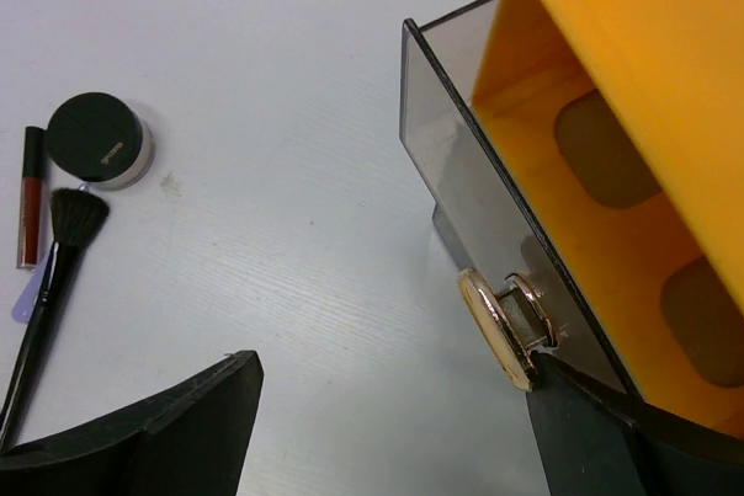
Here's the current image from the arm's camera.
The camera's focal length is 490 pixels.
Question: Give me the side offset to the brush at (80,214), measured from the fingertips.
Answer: 21.5 centimeters to the left.

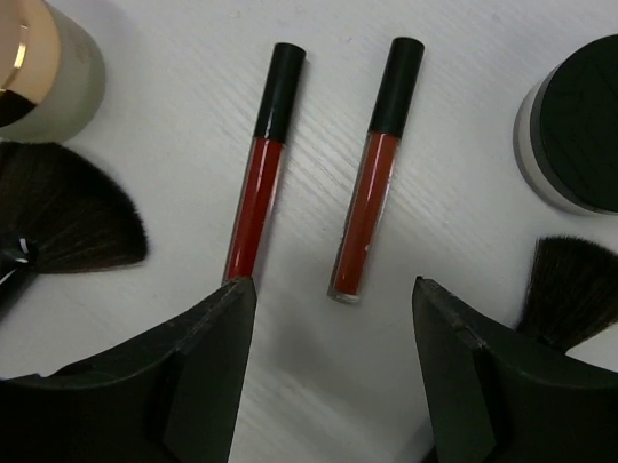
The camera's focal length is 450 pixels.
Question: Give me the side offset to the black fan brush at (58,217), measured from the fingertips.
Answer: 10.7 centimeters to the left.

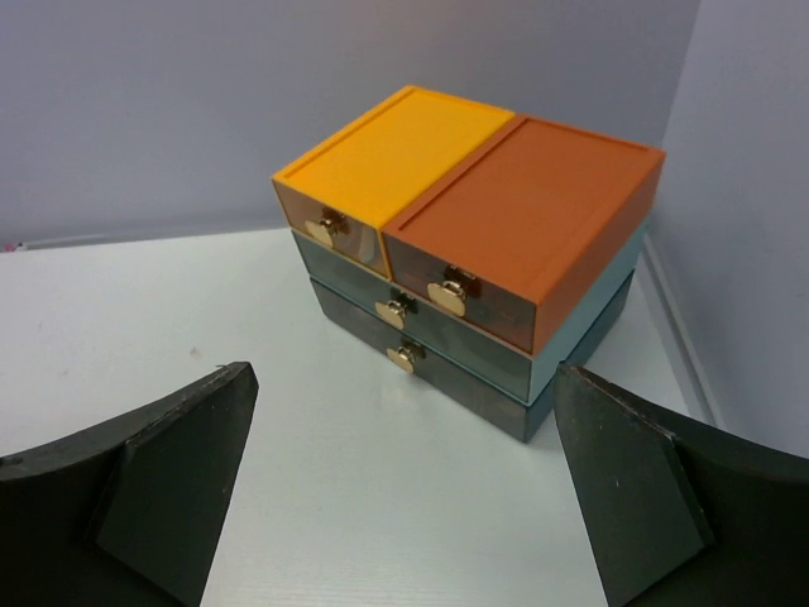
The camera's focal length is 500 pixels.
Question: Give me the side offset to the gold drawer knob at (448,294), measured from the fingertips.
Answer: 3.9 centimeters to the right.

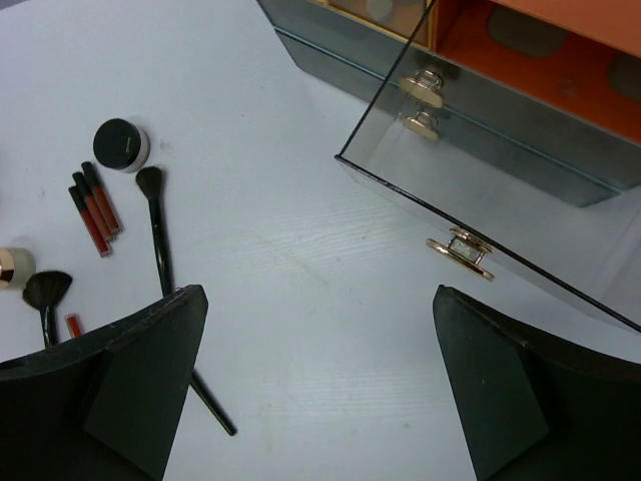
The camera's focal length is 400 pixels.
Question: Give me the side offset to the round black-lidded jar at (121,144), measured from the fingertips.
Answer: 23.6 centimeters to the left.

